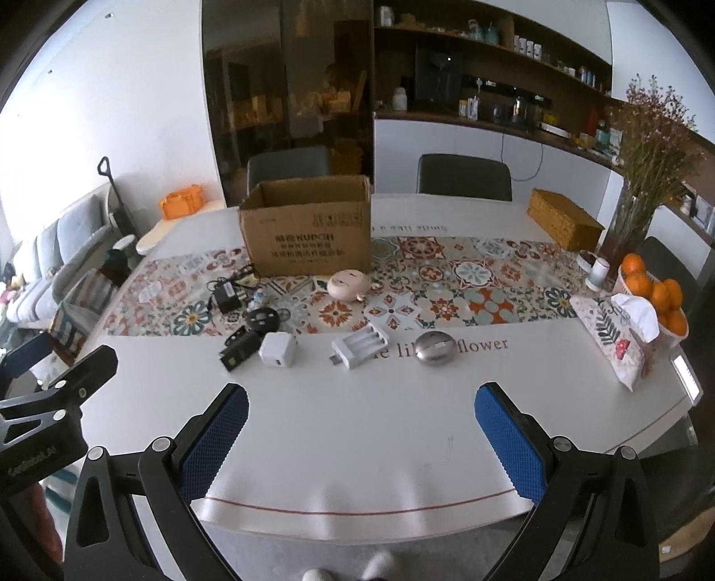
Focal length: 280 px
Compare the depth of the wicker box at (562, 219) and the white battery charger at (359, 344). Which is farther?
the wicker box
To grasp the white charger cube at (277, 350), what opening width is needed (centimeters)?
5.0 centimeters
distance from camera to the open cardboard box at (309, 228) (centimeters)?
44.8 centimeters
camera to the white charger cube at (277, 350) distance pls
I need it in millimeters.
365 millimeters
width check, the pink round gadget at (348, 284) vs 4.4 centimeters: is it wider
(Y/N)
Y
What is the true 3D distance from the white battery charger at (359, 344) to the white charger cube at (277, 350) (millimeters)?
117 millimeters
